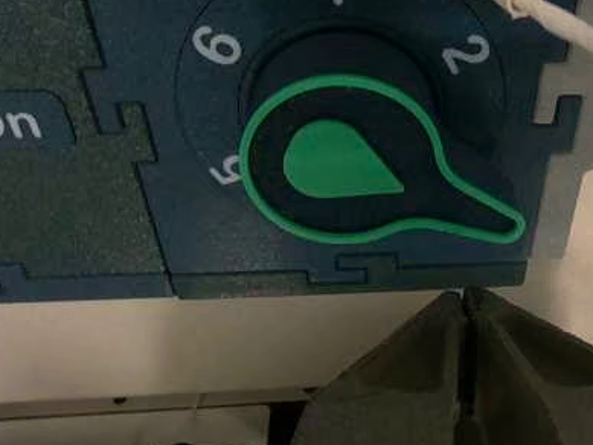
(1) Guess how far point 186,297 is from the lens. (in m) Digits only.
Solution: 0.191
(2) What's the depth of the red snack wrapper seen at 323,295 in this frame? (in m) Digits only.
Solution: Red snack wrapper not visible
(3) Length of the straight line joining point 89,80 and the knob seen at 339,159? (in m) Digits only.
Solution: 0.058
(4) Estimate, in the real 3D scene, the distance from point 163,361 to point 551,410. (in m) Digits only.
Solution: 0.299
